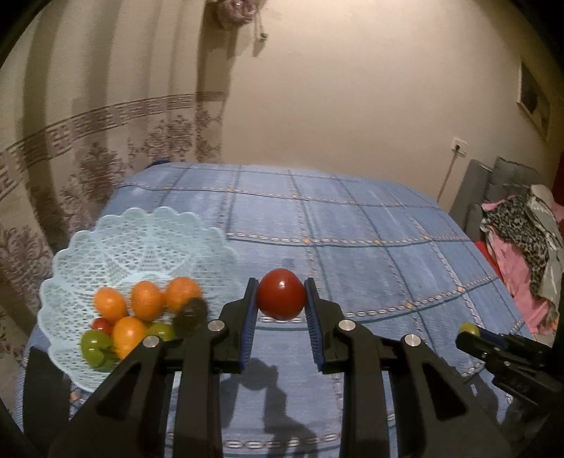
Relative to the camera, point (429, 173) sits at a depth of 46 inches.
The distance from the camera to point (166, 239) is 9 inches.
The distance from point (262, 123) to point (410, 214) is 35 inches.
As far as I can tell, point (410, 214) is 17 inches from the camera.
The camera is separated from point (126, 277) by 8 inches.
The depth of point (243, 310) is 3 inches.
Taking depth into account, point (126, 277) and point (429, 173) are 63 inches apart.
